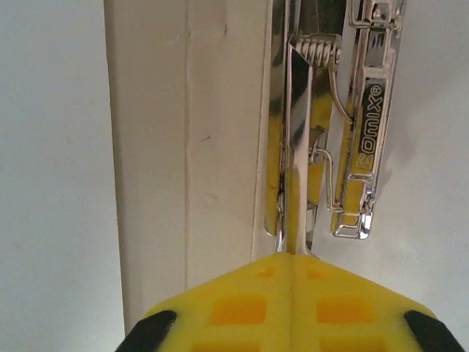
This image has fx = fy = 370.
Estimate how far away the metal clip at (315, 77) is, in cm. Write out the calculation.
Actual size: about 2.9 cm
Edge pixels: (270, 75), (392, 83)
Size in pixels = sqrt((392 - 270)^2 + (83 - 75)^2) = 122 px
Depth = focal length * actual size / size in pixels = 370 * 2.9 / 122 = 8.8 cm
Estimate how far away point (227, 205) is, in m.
0.103
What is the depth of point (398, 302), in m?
0.067
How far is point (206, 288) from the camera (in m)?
0.072
